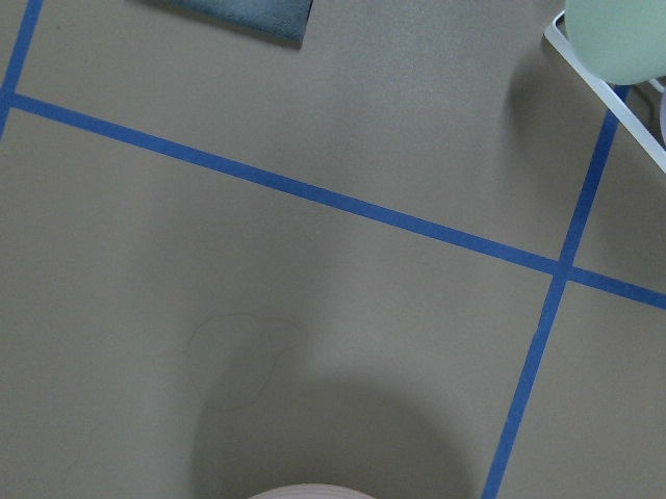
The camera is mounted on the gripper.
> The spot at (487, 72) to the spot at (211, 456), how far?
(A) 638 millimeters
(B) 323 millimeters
(B)
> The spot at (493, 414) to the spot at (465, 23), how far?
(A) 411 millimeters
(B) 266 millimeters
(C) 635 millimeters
(B)
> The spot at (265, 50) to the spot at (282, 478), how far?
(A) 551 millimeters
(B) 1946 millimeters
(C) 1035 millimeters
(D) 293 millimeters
(D)
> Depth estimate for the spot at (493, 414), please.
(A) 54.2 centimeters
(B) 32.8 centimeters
(B)
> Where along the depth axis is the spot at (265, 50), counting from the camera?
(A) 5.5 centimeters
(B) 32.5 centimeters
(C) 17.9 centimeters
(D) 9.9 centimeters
(B)
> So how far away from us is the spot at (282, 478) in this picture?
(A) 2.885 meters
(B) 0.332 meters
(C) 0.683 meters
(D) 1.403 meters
(B)
